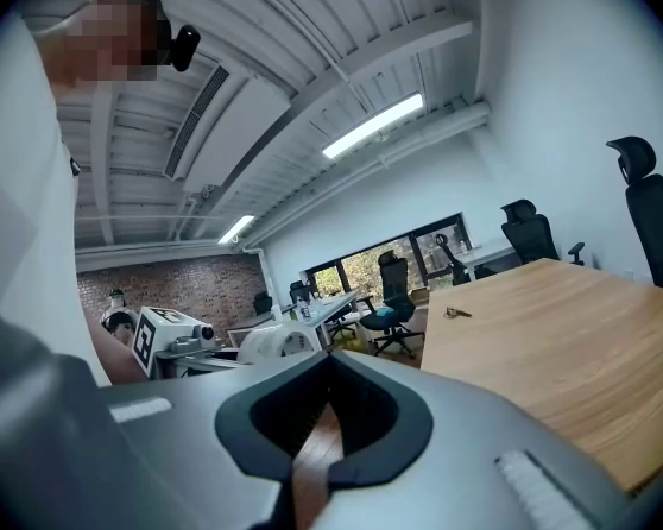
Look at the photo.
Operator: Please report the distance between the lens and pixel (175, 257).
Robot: I'd estimate 299 cm.
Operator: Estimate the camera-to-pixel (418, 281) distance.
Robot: 309 cm, roughly.
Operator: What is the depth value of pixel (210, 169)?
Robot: It's roughly 165 cm from the lens.
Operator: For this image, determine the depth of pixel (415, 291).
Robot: 283 cm or so.
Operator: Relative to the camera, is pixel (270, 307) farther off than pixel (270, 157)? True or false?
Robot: true
